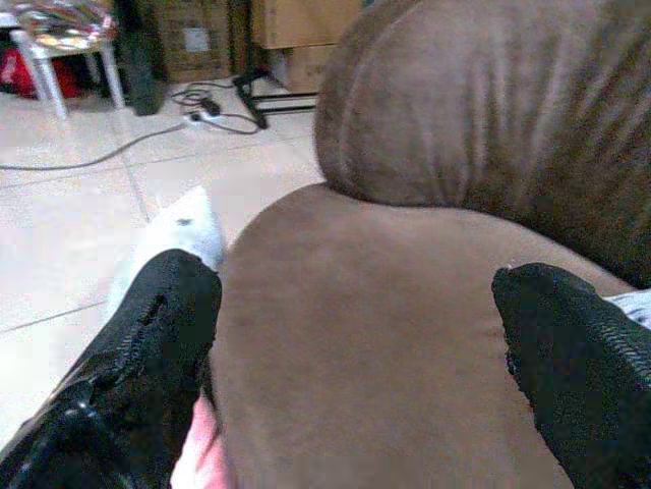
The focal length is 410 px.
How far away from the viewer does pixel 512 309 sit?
0.319 feet

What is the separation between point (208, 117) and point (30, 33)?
604 mm

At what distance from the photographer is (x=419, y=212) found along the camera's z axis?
0.593 m

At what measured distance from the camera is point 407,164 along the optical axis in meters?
0.569

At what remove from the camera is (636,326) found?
68mm

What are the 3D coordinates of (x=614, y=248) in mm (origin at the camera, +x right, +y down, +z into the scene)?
(370, 7, 530)

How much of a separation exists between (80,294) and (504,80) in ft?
3.066

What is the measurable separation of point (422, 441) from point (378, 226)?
27.9 centimetres

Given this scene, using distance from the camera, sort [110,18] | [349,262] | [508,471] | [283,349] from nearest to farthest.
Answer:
[508,471] < [283,349] < [349,262] < [110,18]

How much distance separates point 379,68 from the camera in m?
0.512

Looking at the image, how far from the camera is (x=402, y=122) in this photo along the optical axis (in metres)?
0.538

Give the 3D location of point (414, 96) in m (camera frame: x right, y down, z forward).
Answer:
(0.111, -0.186, 0.526)

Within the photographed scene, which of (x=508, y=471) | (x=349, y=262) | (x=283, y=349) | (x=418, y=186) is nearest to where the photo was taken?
(x=508, y=471)

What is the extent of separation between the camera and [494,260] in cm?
51.2

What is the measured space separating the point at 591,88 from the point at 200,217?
535mm

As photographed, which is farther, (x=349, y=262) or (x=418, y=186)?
(x=418, y=186)

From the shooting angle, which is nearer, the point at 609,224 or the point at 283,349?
the point at 283,349

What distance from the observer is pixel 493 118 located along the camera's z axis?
551 mm

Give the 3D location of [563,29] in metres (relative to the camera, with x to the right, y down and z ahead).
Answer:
(0.294, -0.267, 0.513)

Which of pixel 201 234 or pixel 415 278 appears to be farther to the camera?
pixel 201 234

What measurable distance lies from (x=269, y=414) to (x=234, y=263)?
0.200 meters

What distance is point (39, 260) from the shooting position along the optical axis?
98.8 cm

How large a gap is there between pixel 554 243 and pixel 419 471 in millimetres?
410
